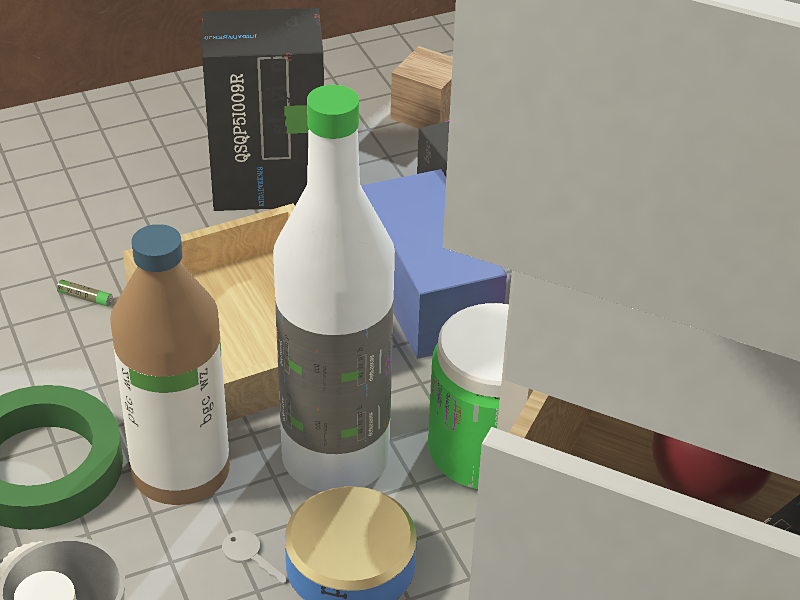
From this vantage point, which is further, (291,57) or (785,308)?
(291,57)

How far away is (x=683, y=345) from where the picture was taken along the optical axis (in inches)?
26.00

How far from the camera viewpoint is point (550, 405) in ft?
2.585

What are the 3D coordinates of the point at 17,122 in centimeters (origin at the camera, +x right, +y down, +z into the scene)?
(-34.0, -15.8, 138.1)

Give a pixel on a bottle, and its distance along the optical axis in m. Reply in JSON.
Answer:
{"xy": [334, 311], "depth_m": 0.955}

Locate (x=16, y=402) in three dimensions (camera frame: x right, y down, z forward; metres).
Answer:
(-0.270, 0.072, 1.093)

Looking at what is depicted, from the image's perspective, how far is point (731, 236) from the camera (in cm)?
50.7

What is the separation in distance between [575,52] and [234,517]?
0.628 metres

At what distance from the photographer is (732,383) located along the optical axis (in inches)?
26.04

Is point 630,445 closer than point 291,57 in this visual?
Yes

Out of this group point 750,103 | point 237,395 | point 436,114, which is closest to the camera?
point 750,103

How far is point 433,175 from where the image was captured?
1.229 m

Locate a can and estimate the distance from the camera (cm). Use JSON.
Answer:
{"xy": [350, 546], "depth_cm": 99.1}

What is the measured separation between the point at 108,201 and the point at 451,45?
384 mm

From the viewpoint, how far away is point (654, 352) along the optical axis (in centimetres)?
67.0

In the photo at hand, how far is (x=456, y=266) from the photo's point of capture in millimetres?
1148

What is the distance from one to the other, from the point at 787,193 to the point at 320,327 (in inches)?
20.09

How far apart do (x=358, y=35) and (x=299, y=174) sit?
0.272 meters

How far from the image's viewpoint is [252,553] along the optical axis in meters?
1.026
